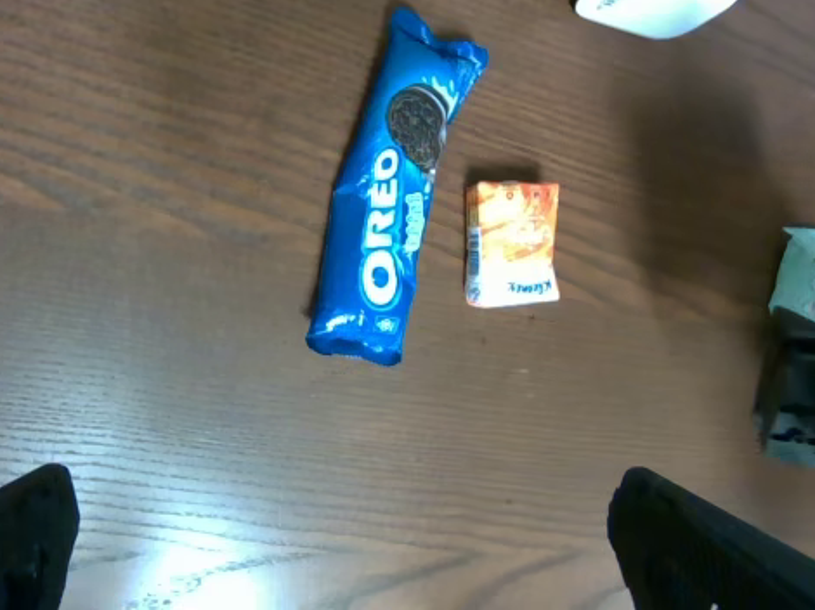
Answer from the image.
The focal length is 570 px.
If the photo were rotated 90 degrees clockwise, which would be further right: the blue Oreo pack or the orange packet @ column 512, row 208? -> The blue Oreo pack
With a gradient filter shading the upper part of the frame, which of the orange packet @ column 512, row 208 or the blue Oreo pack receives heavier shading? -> The blue Oreo pack
